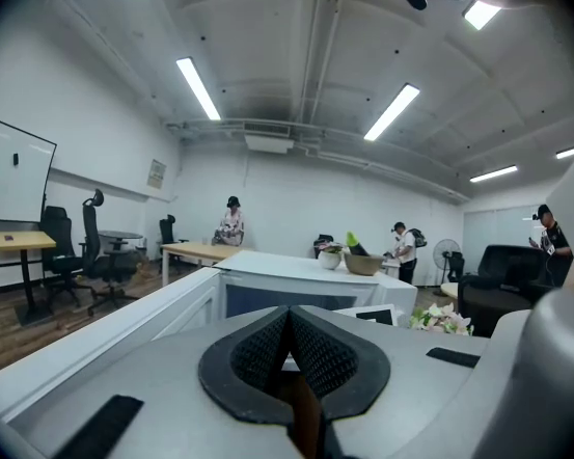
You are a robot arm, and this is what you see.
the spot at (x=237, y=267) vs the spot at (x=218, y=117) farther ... The spot at (x=218, y=117).
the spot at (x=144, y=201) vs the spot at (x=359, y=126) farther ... The spot at (x=359, y=126).
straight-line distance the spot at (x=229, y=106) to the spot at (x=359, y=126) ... 2.78 m.
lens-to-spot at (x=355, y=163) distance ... 3.05 m.
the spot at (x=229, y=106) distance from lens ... 2.58 m.
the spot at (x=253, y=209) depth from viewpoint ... 3.38 m.
